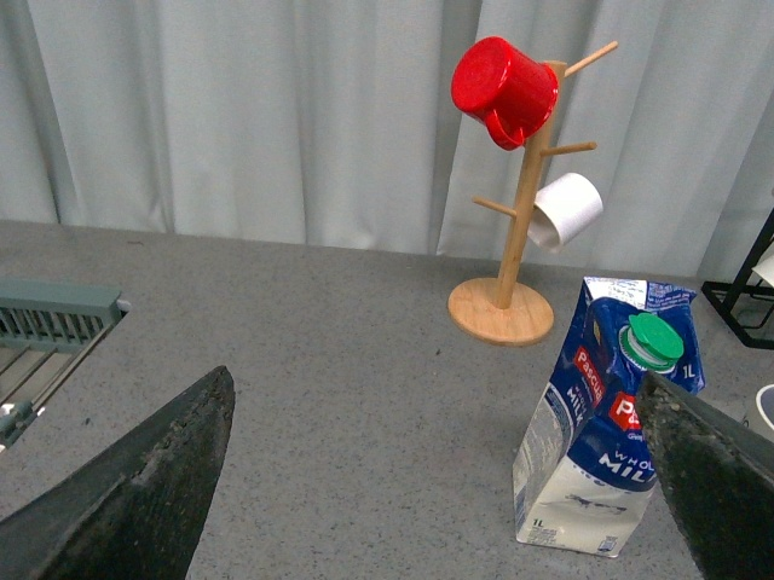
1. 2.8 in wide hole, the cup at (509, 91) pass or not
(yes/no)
no
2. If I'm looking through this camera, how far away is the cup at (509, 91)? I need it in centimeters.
40.0 cm
